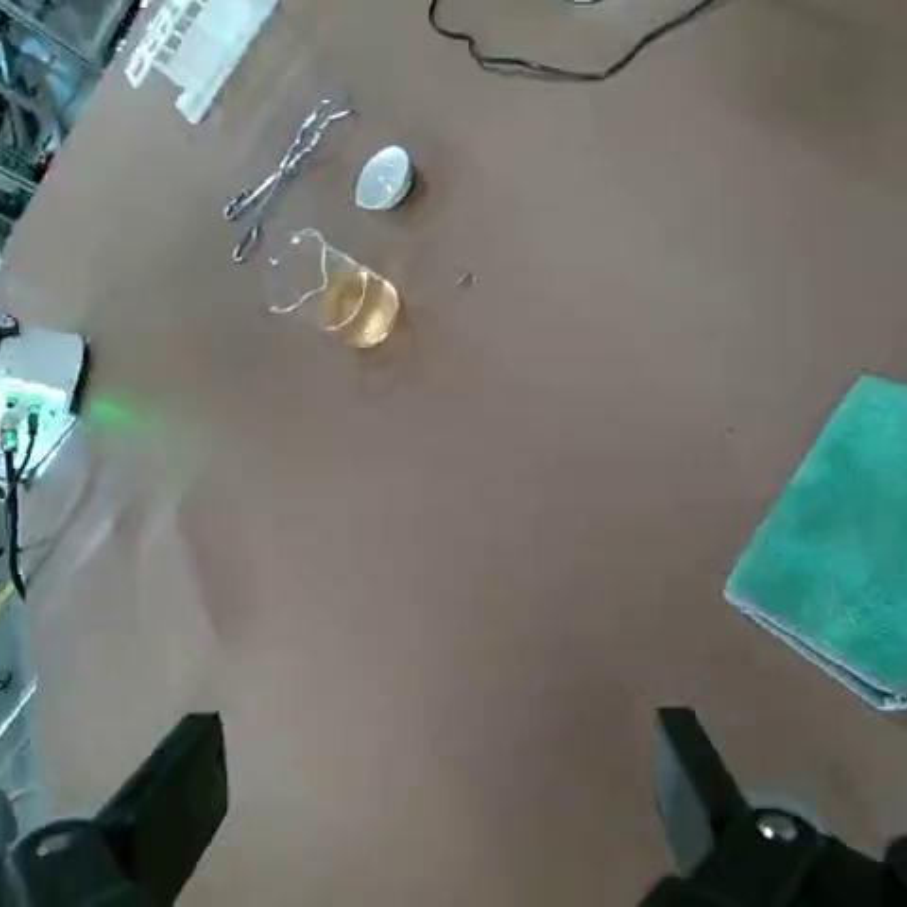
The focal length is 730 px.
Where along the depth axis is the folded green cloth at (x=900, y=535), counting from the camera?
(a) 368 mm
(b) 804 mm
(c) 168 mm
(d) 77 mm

(a)

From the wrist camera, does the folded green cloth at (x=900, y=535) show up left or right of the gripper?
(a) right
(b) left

(a)

